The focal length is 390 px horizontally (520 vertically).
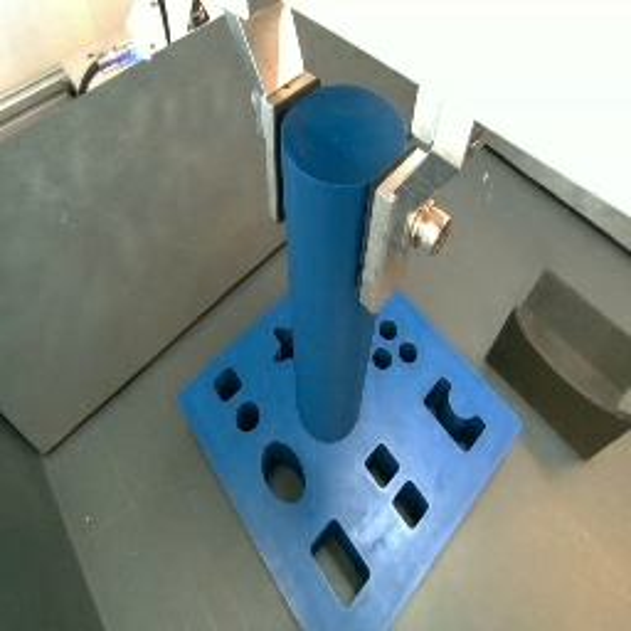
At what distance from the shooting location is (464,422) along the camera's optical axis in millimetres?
351

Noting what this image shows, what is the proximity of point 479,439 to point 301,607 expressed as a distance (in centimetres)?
18.3

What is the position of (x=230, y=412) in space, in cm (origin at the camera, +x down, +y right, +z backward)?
(6.5, -7.1, -35.3)

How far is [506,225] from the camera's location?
0.512 m

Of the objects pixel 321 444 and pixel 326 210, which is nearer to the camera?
pixel 326 210

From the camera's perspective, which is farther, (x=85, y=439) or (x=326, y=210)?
(x=85, y=439)

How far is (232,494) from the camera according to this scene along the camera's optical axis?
1.056 ft

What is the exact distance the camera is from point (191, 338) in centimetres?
44.5

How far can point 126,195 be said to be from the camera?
40.1 centimetres

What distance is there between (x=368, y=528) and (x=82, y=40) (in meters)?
0.778

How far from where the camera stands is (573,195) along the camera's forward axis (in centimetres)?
51.2

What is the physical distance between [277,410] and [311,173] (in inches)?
10.16

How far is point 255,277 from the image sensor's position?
48.1 centimetres

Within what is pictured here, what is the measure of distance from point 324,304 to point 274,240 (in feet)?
1.144

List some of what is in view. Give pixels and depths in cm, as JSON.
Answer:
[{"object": "flat blue holed block", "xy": [370, 531], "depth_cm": 30.8}, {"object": "tall blue cylinder", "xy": [326, 272], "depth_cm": 14.0}]

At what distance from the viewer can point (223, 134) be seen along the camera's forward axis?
0.445m

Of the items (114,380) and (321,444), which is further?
(114,380)

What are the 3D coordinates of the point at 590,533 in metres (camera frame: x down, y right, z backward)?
(0.148, 0.258, -0.350)
